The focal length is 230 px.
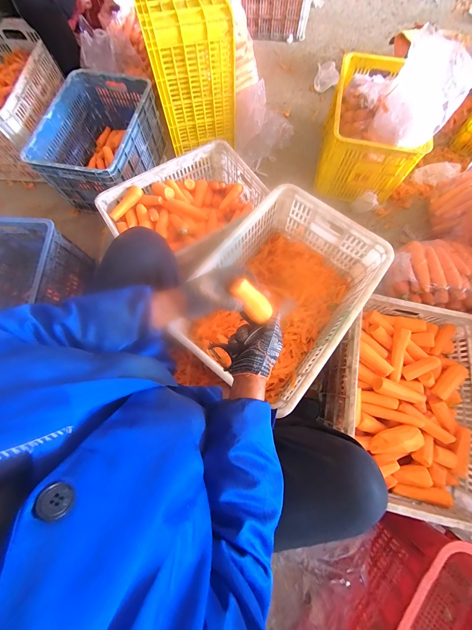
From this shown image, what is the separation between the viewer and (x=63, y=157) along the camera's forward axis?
1.053 metres

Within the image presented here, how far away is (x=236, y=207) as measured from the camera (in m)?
0.927

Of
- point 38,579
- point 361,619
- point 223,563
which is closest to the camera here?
point 38,579

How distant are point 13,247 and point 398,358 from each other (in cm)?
152.4

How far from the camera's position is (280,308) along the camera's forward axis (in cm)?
88.7

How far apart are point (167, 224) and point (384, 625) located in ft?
3.903

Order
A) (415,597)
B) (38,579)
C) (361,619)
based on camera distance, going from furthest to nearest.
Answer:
(361,619), (415,597), (38,579)

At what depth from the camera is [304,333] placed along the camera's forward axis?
81.5 cm

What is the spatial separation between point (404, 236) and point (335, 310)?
583 millimetres

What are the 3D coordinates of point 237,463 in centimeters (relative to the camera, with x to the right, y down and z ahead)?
(0.3, 21.1, 35.0)

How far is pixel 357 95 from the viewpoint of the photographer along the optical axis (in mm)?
931

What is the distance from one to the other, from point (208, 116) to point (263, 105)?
0.481 m

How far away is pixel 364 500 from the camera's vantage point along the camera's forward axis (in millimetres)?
378

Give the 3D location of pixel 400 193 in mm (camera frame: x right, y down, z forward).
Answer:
(845, -627, 1142)

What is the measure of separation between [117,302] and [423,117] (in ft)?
3.901

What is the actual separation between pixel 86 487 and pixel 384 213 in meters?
1.424

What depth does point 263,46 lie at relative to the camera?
1499 millimetres

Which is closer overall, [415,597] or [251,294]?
[251,294]

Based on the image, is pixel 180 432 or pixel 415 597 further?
pixel 415 597

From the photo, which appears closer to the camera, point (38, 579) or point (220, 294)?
point (38, 579)

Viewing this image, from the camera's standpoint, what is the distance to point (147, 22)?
2.328ft

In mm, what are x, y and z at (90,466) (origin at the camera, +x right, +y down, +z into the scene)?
(-112, 116, 194)

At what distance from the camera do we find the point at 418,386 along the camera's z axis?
68.8 centimetres
